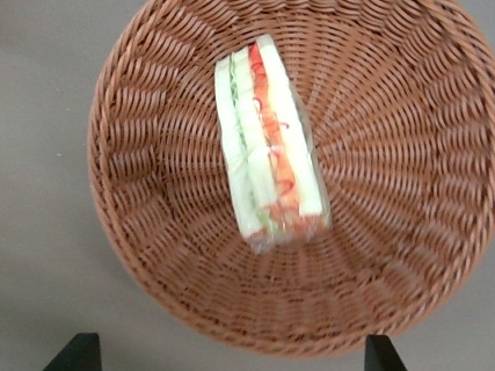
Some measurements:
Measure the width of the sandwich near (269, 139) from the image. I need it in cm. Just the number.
5.2

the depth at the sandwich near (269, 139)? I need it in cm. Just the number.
25.7

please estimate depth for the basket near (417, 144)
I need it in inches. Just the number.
13.5

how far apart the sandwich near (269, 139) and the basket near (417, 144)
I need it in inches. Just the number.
5.6

